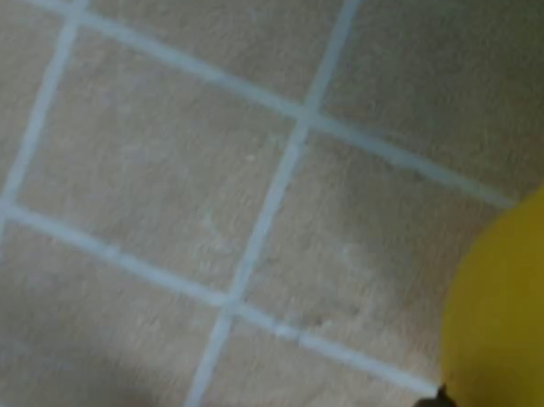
[request] Quick sanity check: the point at column 474, row 169 more than 10 centimetres out from the camera?
A: Yes
B: No
[reply] A
[request] Let me know the depth of the point at column 50, row 82.
A: 2.1 centimetres
B: 8.7 centimetres
C: 4.3 centimetres
D: 17.6 centimetres
[reply] D
[request] What's the z-distance of the point at column 387, row 265 from the camera?
A: 16.7 centimetres
B: 8.6 centimetres
C: 4.4 centimetres
D: 2.3 centimetres
[reply] A
[request] The point at column 271, row 203 is how far from the camera?
A: 29.0 centimetres
B: 10.0 centimetres
C: 17.0 centimetres
D: 49.6 centimetres
[reply] C
[request] camera to the point at column 220, row 320 distance pls
A: 8.0 centimetres
B: 17.3 centimetres
[reply] B
